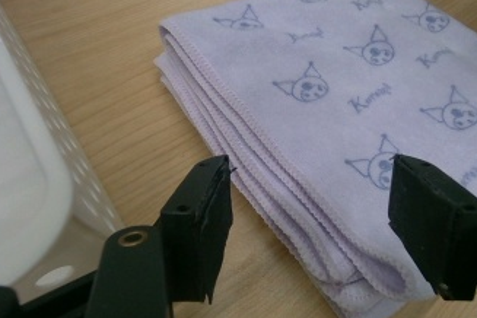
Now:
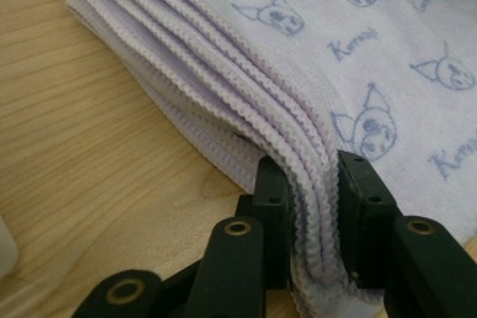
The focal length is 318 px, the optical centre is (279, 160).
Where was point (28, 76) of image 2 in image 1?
[138, 143]
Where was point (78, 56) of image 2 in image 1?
[168, 125]
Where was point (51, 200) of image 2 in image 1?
hidden
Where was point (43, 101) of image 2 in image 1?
[149, 161]
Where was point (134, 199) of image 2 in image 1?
hidden
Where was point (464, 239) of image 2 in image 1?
hidden
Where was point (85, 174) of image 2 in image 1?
hidden
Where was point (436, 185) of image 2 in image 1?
hidden
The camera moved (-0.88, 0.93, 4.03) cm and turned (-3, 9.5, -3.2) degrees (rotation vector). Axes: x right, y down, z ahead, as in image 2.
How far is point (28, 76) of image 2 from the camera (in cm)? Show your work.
In image 1: (138, 143)
Lens distortion: small
Corrected for the turn = (138, 143) rotated by (3, -9.5, 3.2) degrees = (70, 114)
Disparity in x = 70 - 28 = 42 px
Pixels from centre = 70 - 279 = -209 px
Depth = (focal length × move right - pixels from centre × move ahead) / disparity = (318 × (-0.88) - (-209) × 4.03) / 42 = (-279.84 - (-842.27)) / 42 = 562.43 / 42 = 13.4 cm
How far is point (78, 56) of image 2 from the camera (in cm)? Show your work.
In image 1: (168, 125)
Lens distortion: small
Corrected for the turn = (168, 125) rotated by (3, -9.5, 3.2) degrees = (106, 96)
Disparity in y = 96 - 56 = 40 px
Pixels from centre = 96 - 160 = -64 px
Depth = (focal length × move down - pixels from centre × move ahead) / disparity = (318 × 0.93 - (-64) × 4.03) / 40 = (295.74 - (-257.92)) / 40 = 553.66 / 40 = 13.8 cm
